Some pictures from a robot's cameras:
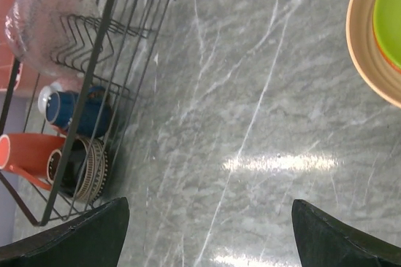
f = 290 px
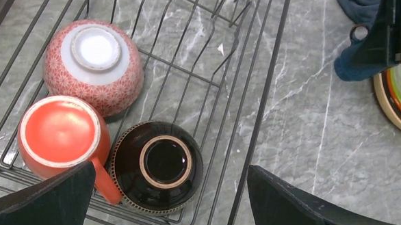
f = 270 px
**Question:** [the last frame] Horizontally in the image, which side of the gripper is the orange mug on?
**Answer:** left

